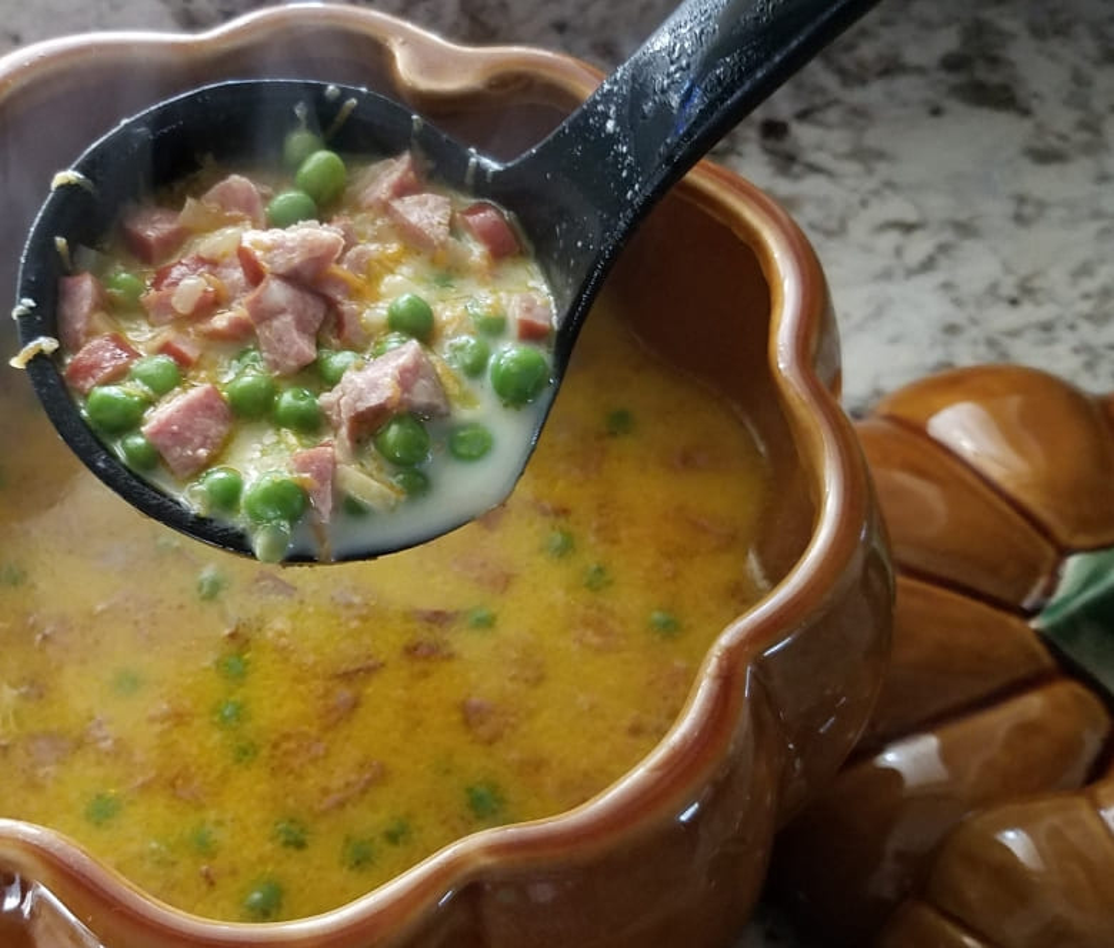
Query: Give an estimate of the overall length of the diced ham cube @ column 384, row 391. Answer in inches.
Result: Probably 0.7 inches.
